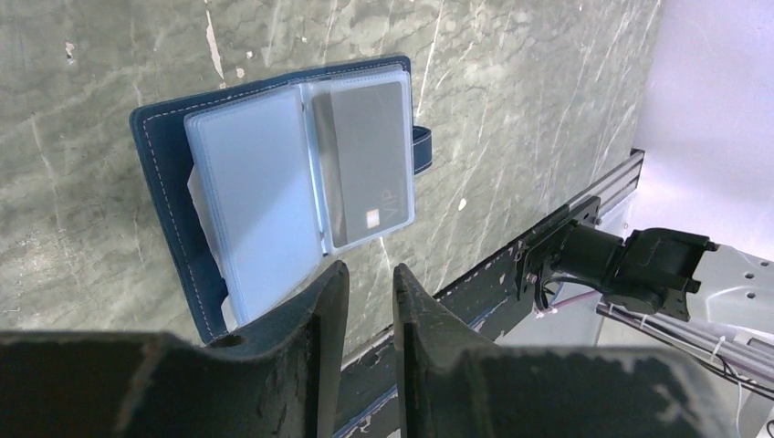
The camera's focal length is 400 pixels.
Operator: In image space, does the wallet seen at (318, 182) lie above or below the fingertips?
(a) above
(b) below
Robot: (a) above
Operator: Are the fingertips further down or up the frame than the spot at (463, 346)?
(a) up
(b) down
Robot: (a) up
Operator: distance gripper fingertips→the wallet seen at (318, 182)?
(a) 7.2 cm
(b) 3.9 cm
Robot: (a) 7.2 cm
